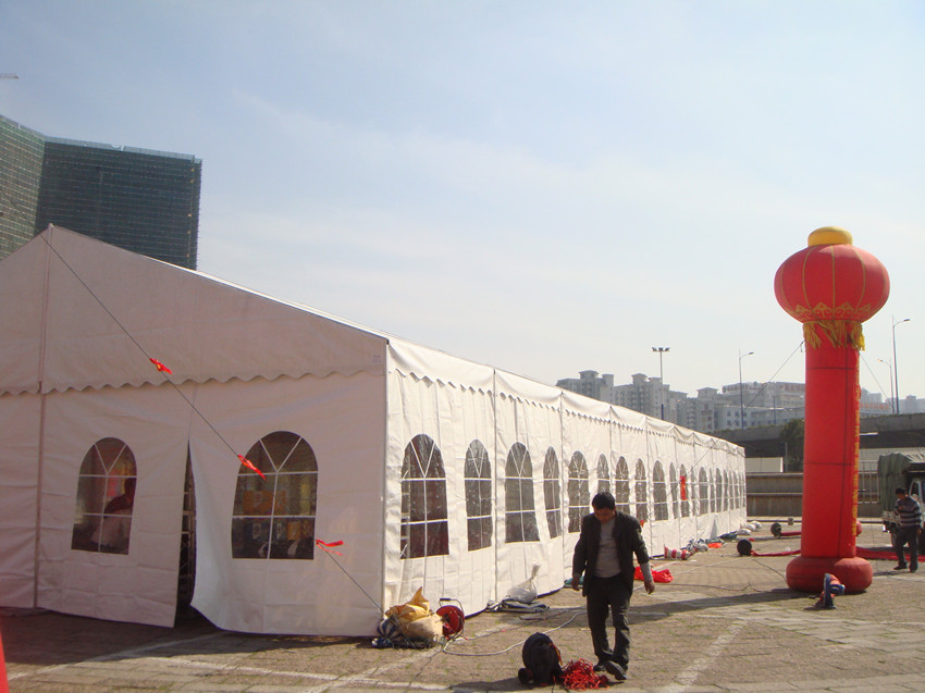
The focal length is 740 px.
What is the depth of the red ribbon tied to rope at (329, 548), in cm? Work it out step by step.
Edges: (315, 544), (343, 545)
Physical size ≈ 26.6 cm
Size in pixels = √((343 − 315)² + (545 − 544)²) = 28 px
Distance from the camera = focal length × physical size / size in pixels = 740 × 26.6 / 28 = 703.0 cm
